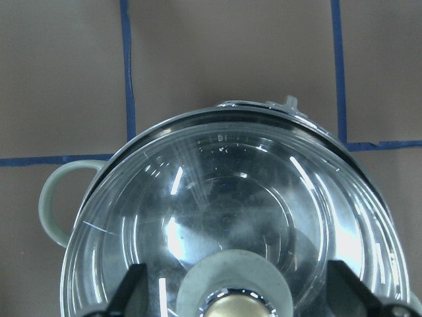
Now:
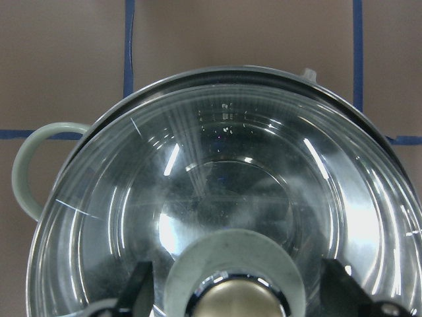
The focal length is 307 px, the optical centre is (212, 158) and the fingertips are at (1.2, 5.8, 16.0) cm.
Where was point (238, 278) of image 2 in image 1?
[235, 293]
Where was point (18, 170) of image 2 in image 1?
[44, 205]
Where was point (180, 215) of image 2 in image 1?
[185, 227]
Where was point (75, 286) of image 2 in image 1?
[98, 291]
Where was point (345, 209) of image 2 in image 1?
[332, 213]
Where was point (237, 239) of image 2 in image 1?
[234, 258]
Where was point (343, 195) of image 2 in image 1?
[330, 202]
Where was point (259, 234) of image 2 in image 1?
[252, 253]
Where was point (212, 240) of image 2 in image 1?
[213, 260]
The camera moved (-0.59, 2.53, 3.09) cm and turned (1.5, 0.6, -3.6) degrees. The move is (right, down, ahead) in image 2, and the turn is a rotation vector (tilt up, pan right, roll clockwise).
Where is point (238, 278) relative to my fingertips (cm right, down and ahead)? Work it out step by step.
Same point in image 1: (235, 293)
Lens distortion: small
Without the rotation = (235, 293) rotated by (-1.5, -0.6, 3.6) degrees = (223, 304)
Shift in y = 304 − 278 = 26 px
Pixels from centre = 304 − 158 = 146 px
Depth = (focal length × move down − pixels from centre × move ahead) ÷ shift = (307 × 2.53 − 146 × 3.09) ÷ 26 = (776.71 − 451.14) ÷ 26 = 325.57 ÷ 26 = 12.5 cm
Right of the camera = (x − centre x) × depth ÷ focal length = (238 − 212) × 12.5 ÷ 307 = 1.1 cm
Down from the camera = (y − centre y) × depth ÷ focal length = (278 − 158) × 12.5 ÷ 307 = 4.9 cm
From the fingertips = (right, down, depth) − fingertips = (1.1, 4.9, 12.5) − (1.2, 5.8, 16.0) = (-0.1, -0.9, -3.5) cm
Between the fingers? maybe
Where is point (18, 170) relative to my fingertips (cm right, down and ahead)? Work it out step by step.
Same point in image 1: (44, 205)
Lens distortion: small
Without the rotation = (44, 205) rotated by (-1.5, -0.6, 3.6) degrees = (36, 203)
Shift in y = 203 − 170 = 33 px
Pixels from centre = 203 − 158 = 45 px
Depth = (focal length × move down − pixels from centre × move ahead) ÷ shift = (307 × 2.53 − 45 × 3.09) ÷ 33 = (776.71 − 139.05) ÷ 33 = 637.66 ÷ 33 = 19.3 cm
Right of the camera = (x − centre x) × depth ÷ focal length = (18 − 212) × 19.3 ÷ 307 = -12.2 cm
Down from the camera = (y − centre y) × depth ÷ focal length = (170 − 158) × 19.3 ÷ 307 = 0.8 cm
From the fingertips = (right, down, depth) − fingertips = (-12.2, 0.8, 19.3) − (1.2, 5.8, 16.0) = (-13.4, -5.0, 3.3) cm
Between the fingers? no
